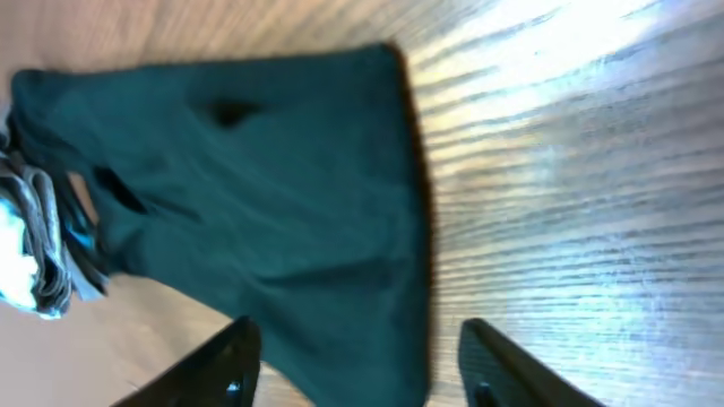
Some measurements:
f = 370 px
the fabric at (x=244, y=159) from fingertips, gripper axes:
6.5 cm left; 0.7 cm up; 12.6 cm forward
